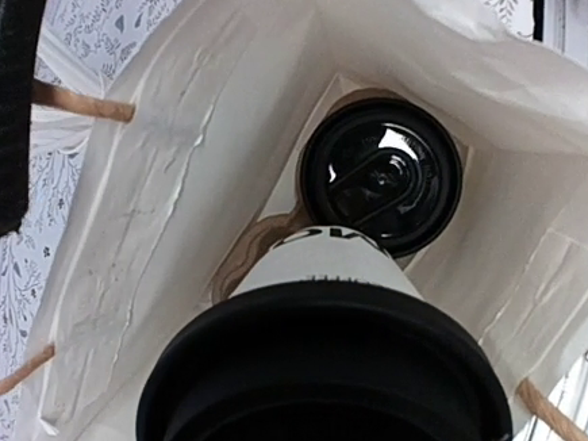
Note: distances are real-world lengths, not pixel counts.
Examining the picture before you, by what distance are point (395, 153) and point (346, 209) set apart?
3.2cm

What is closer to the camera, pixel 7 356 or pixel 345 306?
pixel 345 306

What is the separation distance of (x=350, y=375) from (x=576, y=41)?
1.198 ft

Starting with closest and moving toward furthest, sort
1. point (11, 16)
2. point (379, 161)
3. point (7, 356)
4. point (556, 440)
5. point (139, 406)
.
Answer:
point (11, 16) < point (139, 406) < point (379, 161) < point (556, 440) < point (7, 356)

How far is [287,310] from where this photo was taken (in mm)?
83

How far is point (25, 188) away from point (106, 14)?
62.3 centimetres

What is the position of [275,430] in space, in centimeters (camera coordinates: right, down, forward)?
(-0.4, 3.8, 7.8)

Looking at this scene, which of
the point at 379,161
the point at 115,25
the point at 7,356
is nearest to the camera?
the point at 379,161

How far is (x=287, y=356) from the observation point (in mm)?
79

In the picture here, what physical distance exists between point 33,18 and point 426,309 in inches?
3.66

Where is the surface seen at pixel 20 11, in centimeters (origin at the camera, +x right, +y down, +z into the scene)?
(-5.0, -3.9, 6.9)

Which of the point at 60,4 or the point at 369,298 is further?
the point at 60,4

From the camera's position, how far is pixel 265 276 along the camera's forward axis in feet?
0.390

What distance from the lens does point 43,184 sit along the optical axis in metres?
0.606

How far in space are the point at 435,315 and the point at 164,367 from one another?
5.5 centimetres

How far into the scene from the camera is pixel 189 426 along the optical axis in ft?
0.254

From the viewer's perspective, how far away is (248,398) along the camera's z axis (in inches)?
2.93

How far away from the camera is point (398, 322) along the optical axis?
0.082 m

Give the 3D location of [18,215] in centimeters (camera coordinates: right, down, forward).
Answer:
(-5.1, -0.1, 7.4)

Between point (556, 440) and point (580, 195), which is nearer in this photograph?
point (580, 195)

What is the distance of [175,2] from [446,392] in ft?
1.840

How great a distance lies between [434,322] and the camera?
0.270 feet

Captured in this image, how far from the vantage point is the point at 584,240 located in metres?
0.123
